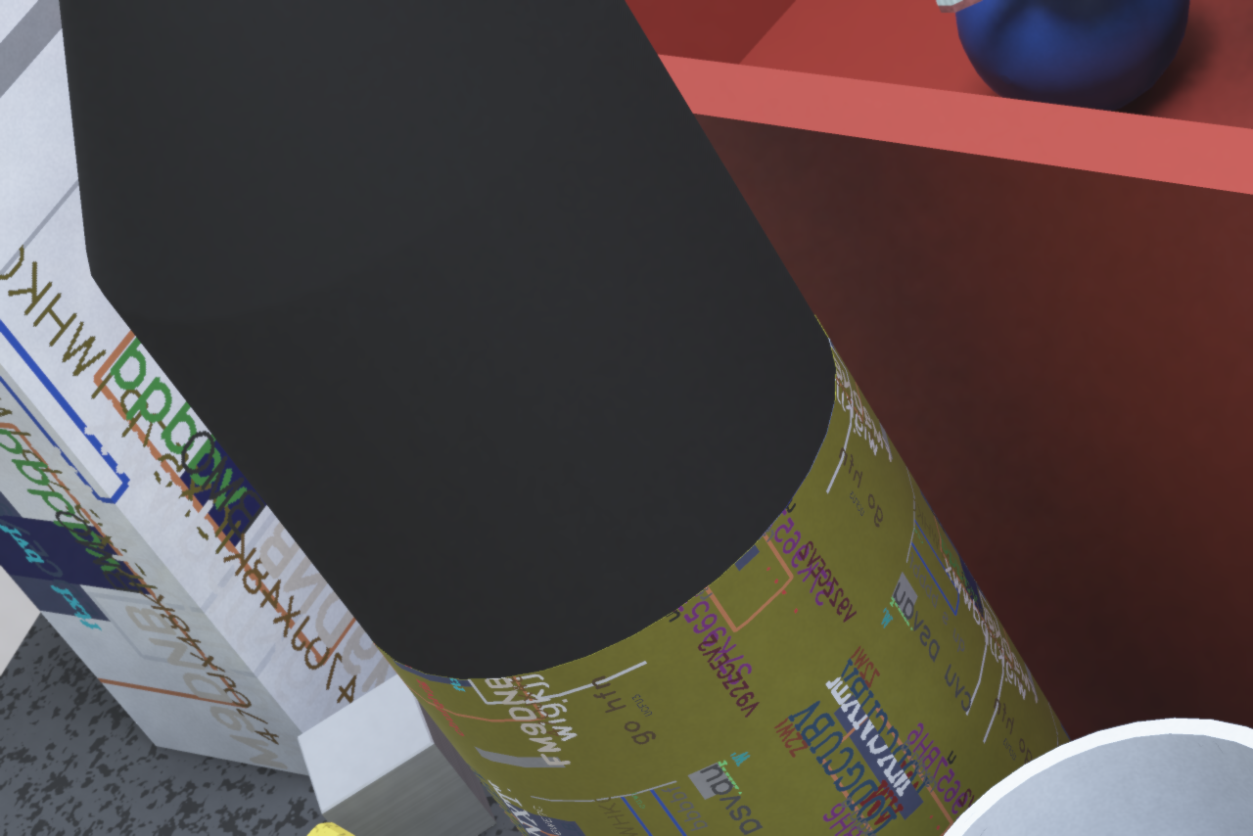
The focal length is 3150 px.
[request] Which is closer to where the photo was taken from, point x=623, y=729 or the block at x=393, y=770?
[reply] Looks like point x=623, y=729.
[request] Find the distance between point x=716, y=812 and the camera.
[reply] 0.492 m.
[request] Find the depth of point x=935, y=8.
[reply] Close to 0.849 m.
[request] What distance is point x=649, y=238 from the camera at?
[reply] Somewhere near 0.447 m.
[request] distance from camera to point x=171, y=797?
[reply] About 0.764 m from the camera.
